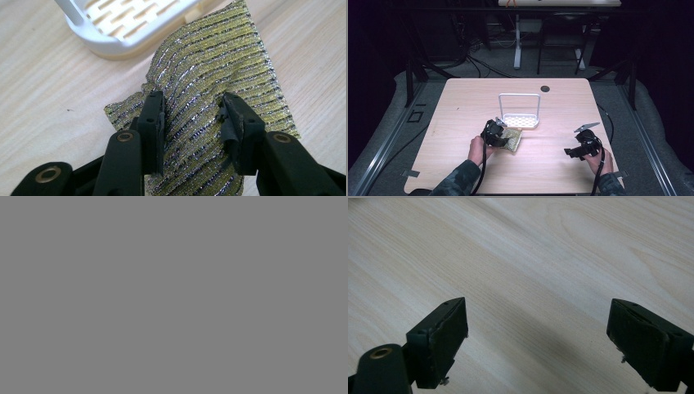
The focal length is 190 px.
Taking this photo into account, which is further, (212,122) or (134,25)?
(134,25)

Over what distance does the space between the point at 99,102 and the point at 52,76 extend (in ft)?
0.15

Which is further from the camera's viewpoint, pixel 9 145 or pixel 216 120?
pixel 9 145

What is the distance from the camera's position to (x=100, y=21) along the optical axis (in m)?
0.15

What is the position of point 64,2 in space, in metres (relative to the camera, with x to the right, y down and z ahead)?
(-0.065, -0.057, 0.113)

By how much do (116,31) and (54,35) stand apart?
5.9cm

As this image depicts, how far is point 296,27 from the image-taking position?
15.4cm

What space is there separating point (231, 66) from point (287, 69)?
69mm

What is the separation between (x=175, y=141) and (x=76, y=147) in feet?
0.28

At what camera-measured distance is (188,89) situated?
0.320 ft

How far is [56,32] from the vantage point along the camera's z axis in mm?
162

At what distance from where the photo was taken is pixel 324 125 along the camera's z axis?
0.437 feet

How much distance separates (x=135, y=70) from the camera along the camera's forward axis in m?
0.15

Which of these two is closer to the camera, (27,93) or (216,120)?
(216,120)

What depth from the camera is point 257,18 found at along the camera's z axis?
0.517ft

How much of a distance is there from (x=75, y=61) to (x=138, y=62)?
5.1 centimetres

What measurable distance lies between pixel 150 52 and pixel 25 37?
109 millimetres

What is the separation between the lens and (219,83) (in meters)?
0.10

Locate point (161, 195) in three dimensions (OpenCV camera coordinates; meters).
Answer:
(-0.006, 0.046, 0.089)

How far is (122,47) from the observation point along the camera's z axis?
13.8 cm

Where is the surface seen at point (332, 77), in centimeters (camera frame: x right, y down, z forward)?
(12.3, -1.6, 14.2)
